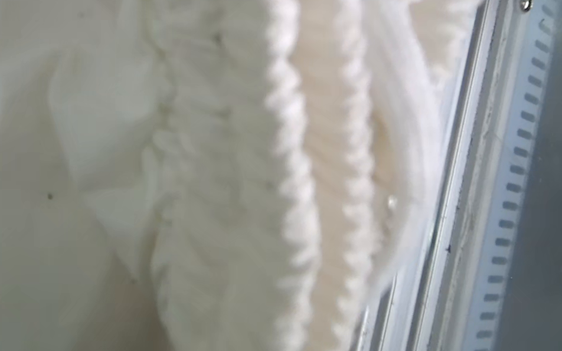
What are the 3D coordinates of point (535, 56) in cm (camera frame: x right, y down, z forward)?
(16.3, -7.4, 25.9)

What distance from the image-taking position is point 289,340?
6.6cm

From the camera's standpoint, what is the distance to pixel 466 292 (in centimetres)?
26.3

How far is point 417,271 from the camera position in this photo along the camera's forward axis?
236 millimetres

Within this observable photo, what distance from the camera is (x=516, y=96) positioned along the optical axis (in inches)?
10.04

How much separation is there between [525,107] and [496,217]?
0.069m

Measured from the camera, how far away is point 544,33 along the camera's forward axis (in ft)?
0.853

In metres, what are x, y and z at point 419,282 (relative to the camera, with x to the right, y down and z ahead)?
(0.075, 0.052, 0.238)

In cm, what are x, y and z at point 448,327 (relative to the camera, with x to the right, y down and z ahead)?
(9.7, 8.1, 26.2)

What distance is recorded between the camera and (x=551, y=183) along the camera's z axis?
0.303 meters

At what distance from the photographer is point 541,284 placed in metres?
0.319

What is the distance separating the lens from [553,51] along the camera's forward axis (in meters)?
0.271

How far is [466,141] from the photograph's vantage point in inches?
9.33
